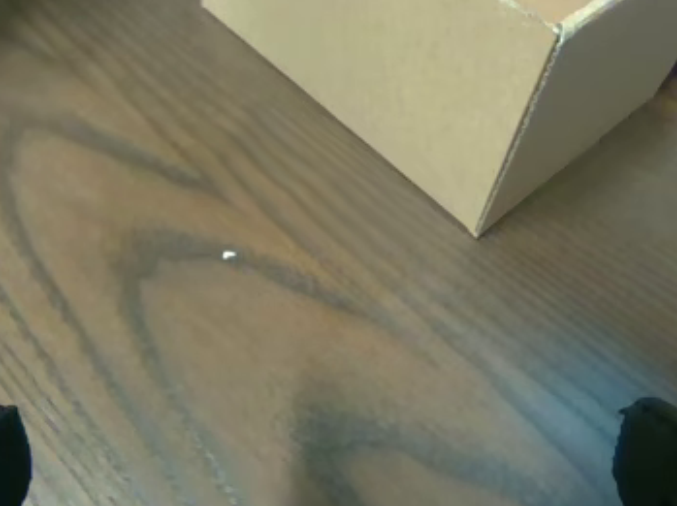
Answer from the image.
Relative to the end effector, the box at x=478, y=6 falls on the right.
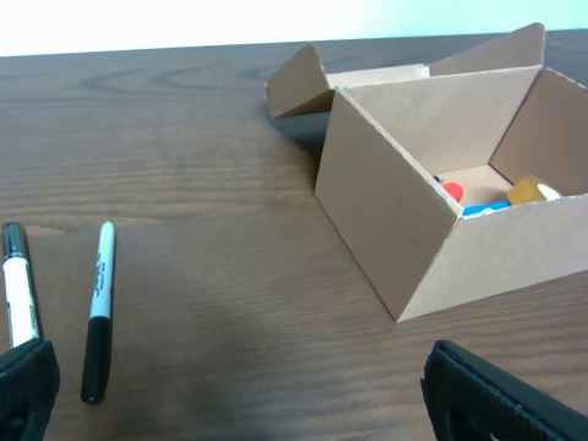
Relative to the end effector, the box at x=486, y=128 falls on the right.
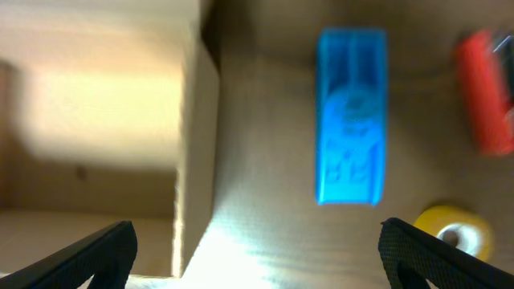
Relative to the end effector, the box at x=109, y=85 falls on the left.
